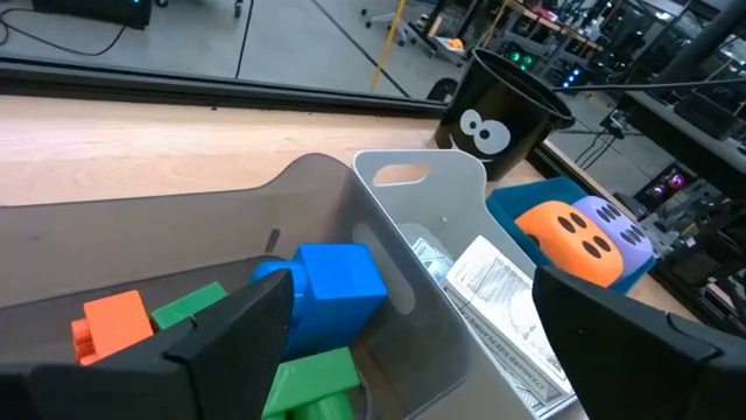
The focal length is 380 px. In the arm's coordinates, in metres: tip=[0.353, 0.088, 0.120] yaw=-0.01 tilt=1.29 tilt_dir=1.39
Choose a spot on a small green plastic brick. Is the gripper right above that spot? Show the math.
Small green plastic brick: pixel (315, 377)
Where the gripper would land: (297, 403)
Offset right in the picture ≈ 0.006 m
Offset up in the picture ≈ 0.012 m
Picture right, in the arm's axes = (cos(yaw), sin(yaw)) = (cos(-0.01), sin(-0.01)) = (1.000, -0.010)
Picture up, in the arm's axes = (-sin(yaw), cos(yaw)) = (0.010, 1.000)
Move = offset right * picture right + offset up * picture up = 0.006 * (1.000, -0.010) + 0.012 * (0.010, 1.000) = (0.006, 0.012) m
New position = tip + move = (0.353, 0.088) + (0.006, 0.012) = (0.359, 0.100) m
Distance to move = sqrt(0.006^2 + 0.012^2) = 0.013 m
Lined up (within 0.02 m)? 0.013 < 0.02, so yes
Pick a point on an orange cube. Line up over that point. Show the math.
Orange cube: pixel (563, 232)
Where the gripper would land: (297, 403)
Offset right in the picture ≈ 0.168 m
Offset up in the picture ≈ 0.141 m
Picture right, in the arm's axes = (cos(yaw), sin(yaw)) = (cos(-0.01), sin(-0.01)) = (1.000, -0.010)
Picture up, in the arm's axes = (-sin(yaw), cos(yaw)) = (0.010, 1.000)
Move = offset right * picture right + offset up * picture up = 0.168 * (1.000, -0.010) + 0.141 * (0.010, 1.000) = (0.169, 0.139) m
New position = tip + move = (0.353, 0.088) + (0.169, 0.139) = (0.522, 0.227) m
Distance to move = sqrt(0.169^2 + 0.139^2) = 0.219 m
Already lined up (within 0.02 m)? 0.219 >= 0.02, so no
